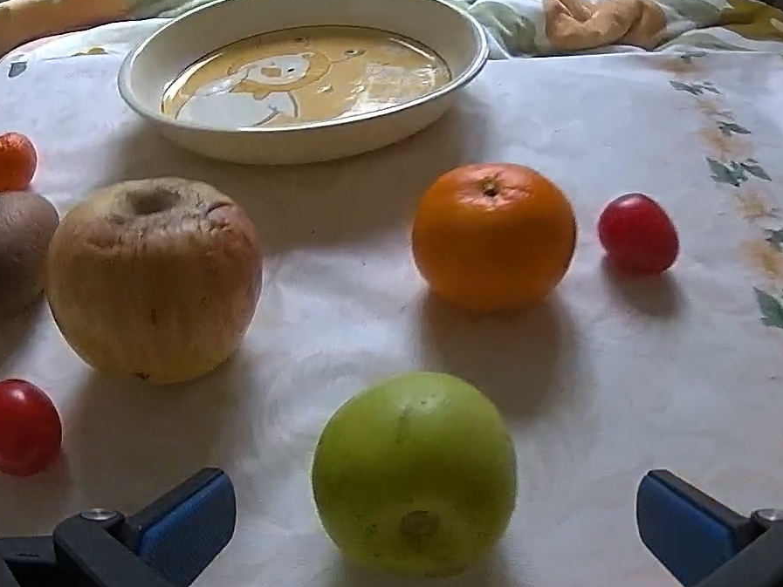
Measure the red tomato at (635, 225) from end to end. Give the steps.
Physical size ≈ 3.5 cm
Edges: (624, 194), (653, 278)
Apparent size = √((653 − 624)² + (278 − 194)²) = 89 px
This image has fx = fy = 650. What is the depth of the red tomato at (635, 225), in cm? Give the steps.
Depth = focal length × physical size ÷ apparent size = 650 × 3.5 ÷ 89 = 25.6 cm
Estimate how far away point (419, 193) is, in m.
0.28
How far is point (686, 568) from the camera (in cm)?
10.5
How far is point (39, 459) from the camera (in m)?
0.17
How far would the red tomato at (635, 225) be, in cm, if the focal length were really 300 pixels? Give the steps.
Depth = focal length × physical size ÷ apparent size = 300 × 3.5 ÷ 89 = 11.8 cm
